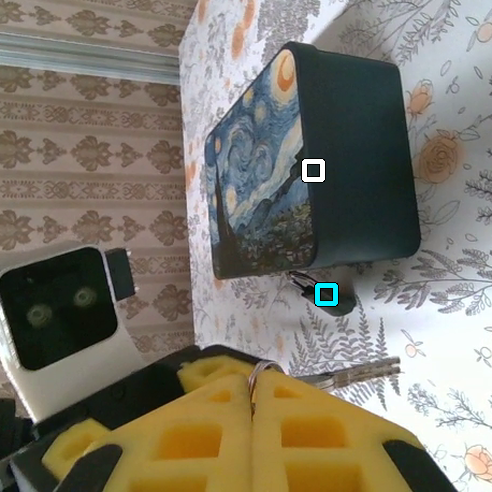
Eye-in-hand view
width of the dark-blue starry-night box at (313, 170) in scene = 12.7cm.
